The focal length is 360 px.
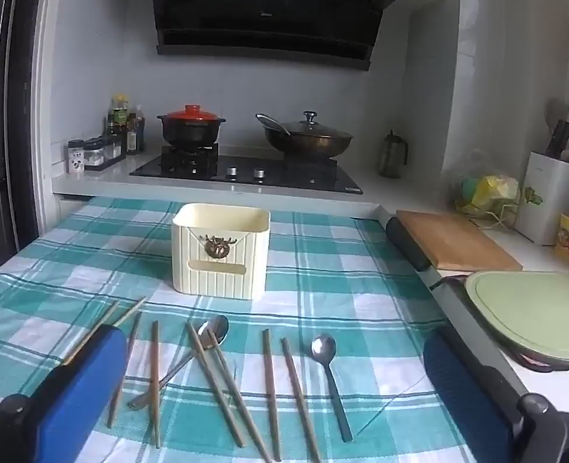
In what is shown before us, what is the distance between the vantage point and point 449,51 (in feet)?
3.320

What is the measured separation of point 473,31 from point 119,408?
1.313 metres

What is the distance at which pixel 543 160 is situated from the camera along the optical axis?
2.668 feet

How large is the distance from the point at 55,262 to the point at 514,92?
133.8 centimetres

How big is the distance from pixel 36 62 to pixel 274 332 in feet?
3.241

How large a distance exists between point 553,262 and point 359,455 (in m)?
0.752

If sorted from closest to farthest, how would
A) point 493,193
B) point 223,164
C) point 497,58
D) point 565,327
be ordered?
point 565,327, point 493,193, point 497,58, point 223,164

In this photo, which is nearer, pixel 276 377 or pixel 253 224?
pixel 276 377

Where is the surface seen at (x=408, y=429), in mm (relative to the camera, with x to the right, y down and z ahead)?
(148, 236, 363)

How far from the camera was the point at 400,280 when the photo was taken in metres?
0.725

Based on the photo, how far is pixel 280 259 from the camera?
764 mm

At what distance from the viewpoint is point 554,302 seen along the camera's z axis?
20.25 inches

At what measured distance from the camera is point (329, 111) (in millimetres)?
1495

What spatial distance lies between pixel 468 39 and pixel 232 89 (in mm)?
973

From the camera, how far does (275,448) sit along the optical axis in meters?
0.333

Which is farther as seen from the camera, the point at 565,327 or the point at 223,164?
the point at 223,164

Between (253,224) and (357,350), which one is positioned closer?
(357,350)

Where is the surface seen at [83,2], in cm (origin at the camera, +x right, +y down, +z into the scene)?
(-69.3, -79.0, 91.3)

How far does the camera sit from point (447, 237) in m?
0.765

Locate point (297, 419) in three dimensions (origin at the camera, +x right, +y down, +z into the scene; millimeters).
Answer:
(16, 217, 377)

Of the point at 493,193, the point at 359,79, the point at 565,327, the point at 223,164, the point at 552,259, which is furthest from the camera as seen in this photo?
the point at 359,79

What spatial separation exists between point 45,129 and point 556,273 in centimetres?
144.8

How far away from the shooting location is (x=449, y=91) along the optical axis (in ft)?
3.382
